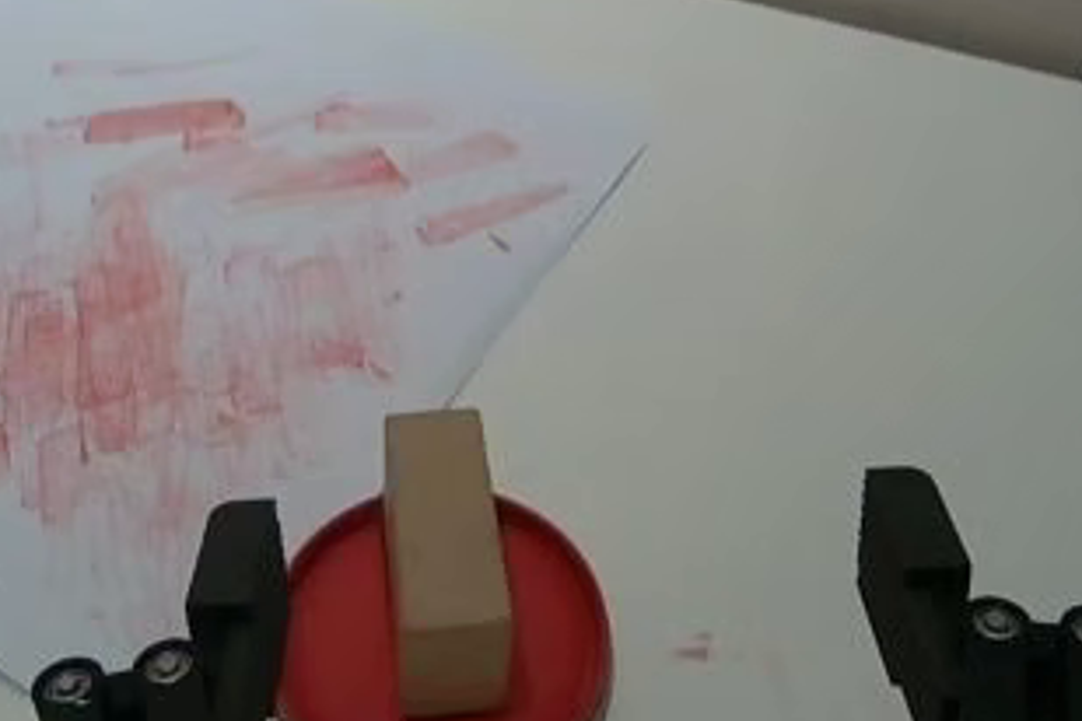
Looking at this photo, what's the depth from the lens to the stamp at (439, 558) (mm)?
Somewhere near 234 mm.

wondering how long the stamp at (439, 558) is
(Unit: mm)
Roughly 53 mm.

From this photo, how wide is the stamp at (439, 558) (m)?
Close to 0.019 m.

